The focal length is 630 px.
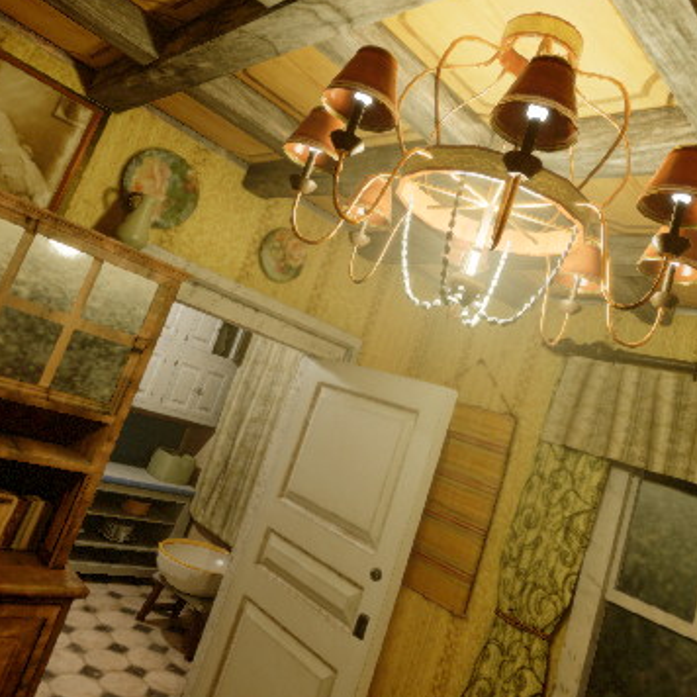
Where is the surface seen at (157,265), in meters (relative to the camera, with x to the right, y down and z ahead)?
(-0.77, -0.35, 2.61)

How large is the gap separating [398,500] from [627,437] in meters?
1.15

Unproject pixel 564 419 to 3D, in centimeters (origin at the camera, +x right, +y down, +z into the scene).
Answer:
(116, 37, 330)

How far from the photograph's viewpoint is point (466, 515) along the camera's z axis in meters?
3.71

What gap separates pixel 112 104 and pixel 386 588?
2.48 metres

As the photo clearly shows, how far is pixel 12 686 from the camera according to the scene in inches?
95.2

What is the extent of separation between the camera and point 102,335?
8.33ft

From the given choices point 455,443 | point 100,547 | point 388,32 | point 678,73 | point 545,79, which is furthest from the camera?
point 100,547

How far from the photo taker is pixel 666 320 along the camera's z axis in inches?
123

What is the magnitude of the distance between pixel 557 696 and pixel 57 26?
12.0ft

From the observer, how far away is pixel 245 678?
341 cm

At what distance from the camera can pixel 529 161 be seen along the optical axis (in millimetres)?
996

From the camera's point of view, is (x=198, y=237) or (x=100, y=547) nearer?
(x=198, y=237)

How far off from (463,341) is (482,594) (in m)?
1.52

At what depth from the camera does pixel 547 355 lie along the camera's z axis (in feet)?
12.0

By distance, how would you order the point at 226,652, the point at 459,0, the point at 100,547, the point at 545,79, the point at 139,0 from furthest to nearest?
the point at 100,547
the point at 226,652
the point at 139,0
the point at 459,0
the point at 545,79

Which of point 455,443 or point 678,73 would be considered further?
point 455,443

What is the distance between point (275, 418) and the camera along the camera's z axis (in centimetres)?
523

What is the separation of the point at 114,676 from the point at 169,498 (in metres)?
1.70

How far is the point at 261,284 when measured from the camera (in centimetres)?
348

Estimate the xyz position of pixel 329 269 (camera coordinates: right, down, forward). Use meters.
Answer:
(-0.10, -0.49, 3.76)

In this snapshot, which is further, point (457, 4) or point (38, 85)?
point (38, 85)

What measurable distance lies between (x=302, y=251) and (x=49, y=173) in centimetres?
134
